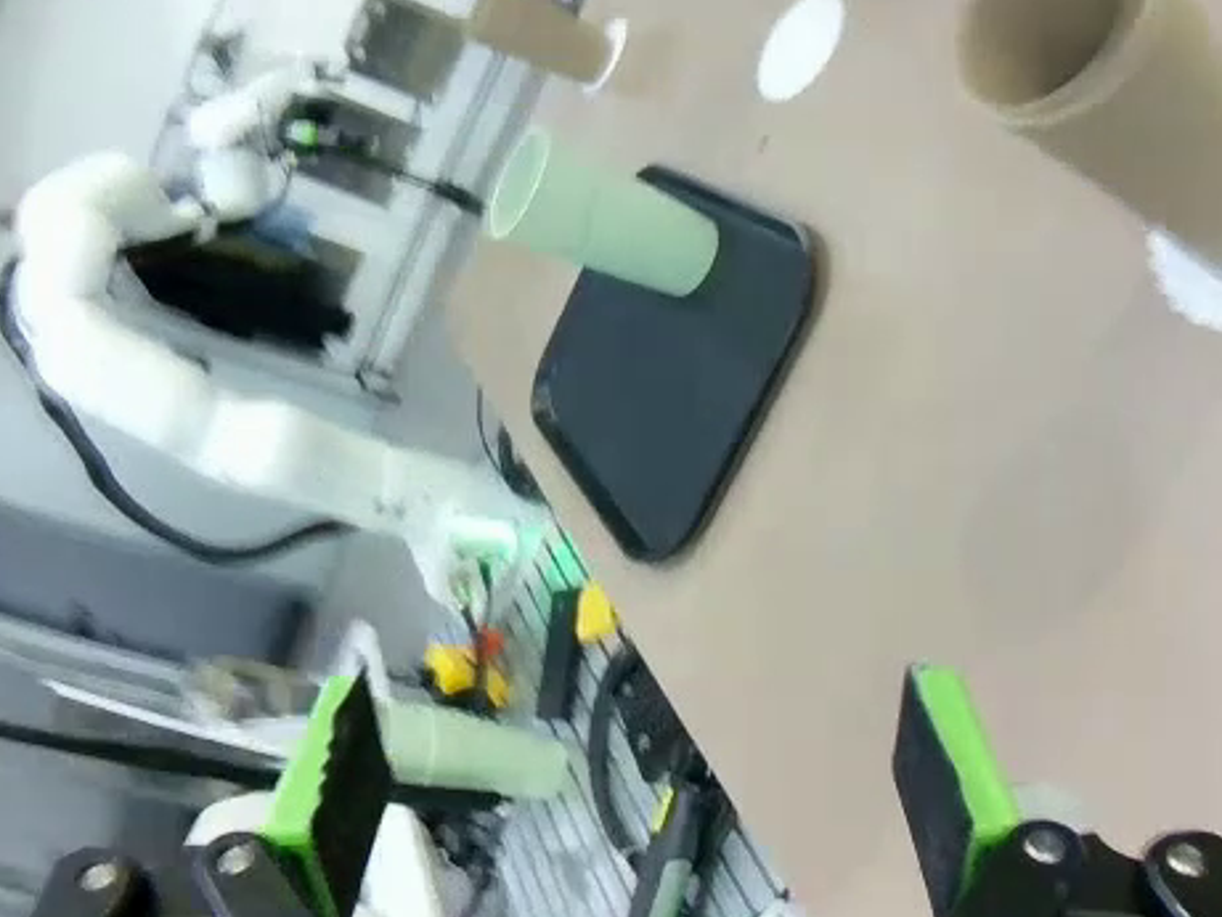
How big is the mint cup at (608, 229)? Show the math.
True size ≈ 17.3 cm
Opposite edges: (499, 173), (704, 279)
Size in the image = √((704 − 499)² + (279 − 173)²) = 231 px
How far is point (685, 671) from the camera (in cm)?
60.4
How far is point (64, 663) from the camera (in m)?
3.337
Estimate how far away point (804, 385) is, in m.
0.587
